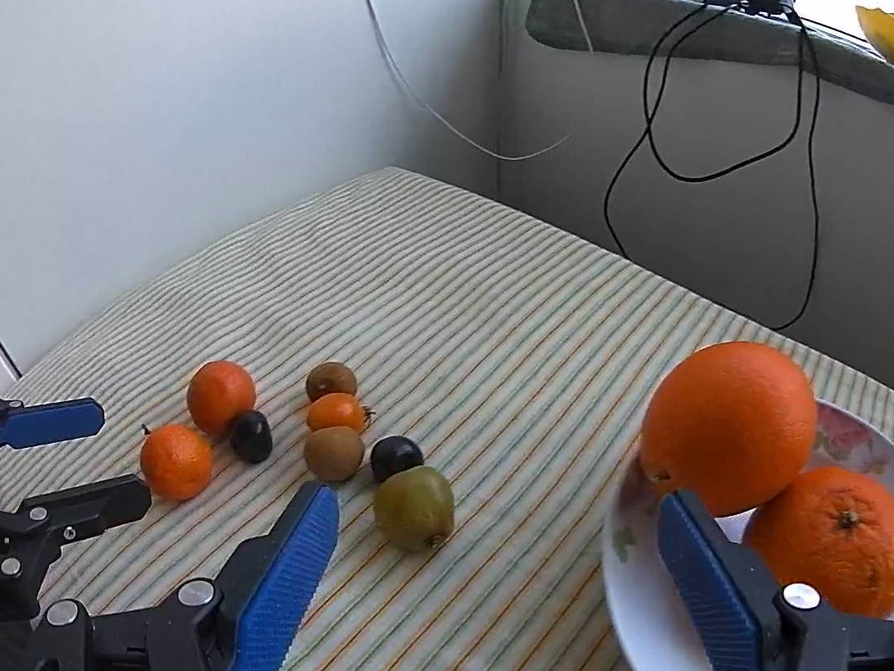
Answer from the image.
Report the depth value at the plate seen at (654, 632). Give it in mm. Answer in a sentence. I'd estimate 152 mm.
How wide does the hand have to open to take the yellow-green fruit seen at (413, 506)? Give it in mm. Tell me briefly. Just about 31 mm.
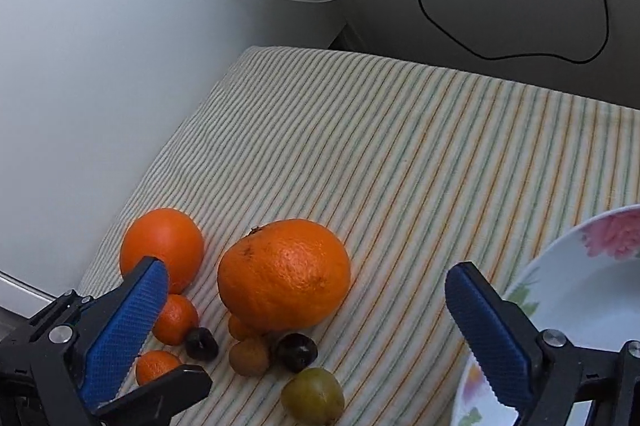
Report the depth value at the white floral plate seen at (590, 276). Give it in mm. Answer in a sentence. I'd estimate 114 mm.
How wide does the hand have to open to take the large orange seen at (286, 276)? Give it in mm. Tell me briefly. Just about 73 mm.
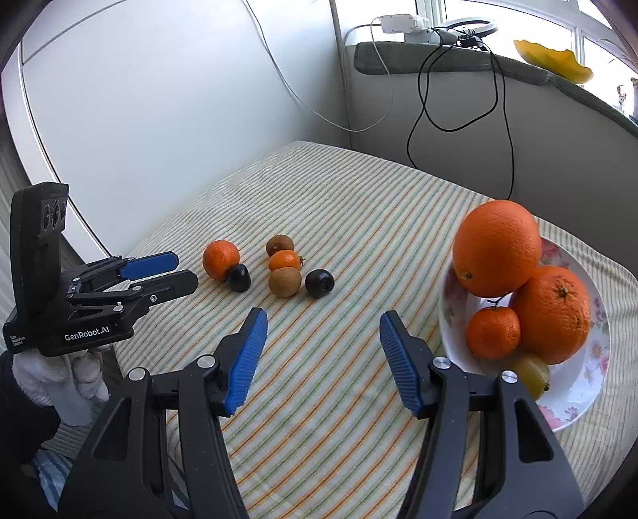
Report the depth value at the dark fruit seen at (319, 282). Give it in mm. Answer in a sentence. I'd estimate 194 mm.
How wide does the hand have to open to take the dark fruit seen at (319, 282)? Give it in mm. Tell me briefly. Just about 23 mm.
